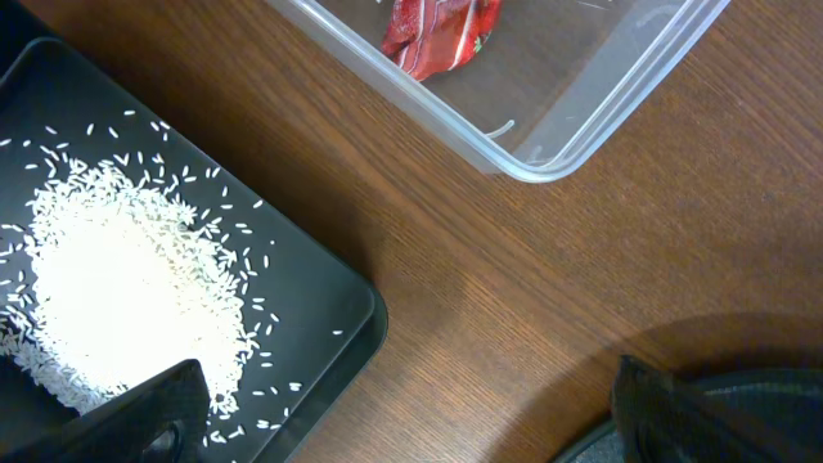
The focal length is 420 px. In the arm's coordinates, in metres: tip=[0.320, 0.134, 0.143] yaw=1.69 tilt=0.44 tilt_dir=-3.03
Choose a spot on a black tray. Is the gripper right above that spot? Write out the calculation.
Black tray: at (58, 94)
Spot straight below the gripper: (410, 284)
Error right in the picture ≈ -0.201 m
Error up in the picture ≈ 0.109 m
Picture right, in the arm's axes = (cos(yaw), sin(yaw)) = (cos(1.69), sin(1.69)) = (-0.119, 0.993)
Picture up, in the arm's axes = (-sin(yaw), cos(yaw)) = (-0.993, -0.119)
Move = error right * picture right + error up * picture up = -0.201 * (-0.119, 0.993) + 0.109 * (-0.993, -0.119) = (-0.084, -0.213) m
New position = tip + move = (0.320, 0.134) + (-0.084, -0.213) = (0.236, -0.079) m
Distance to move = sqrt((-0.084)^2 + (-0.213)^2) = 0.229 m
Lined up (within 0.02 m)? 0.229 >= 0.02, so no
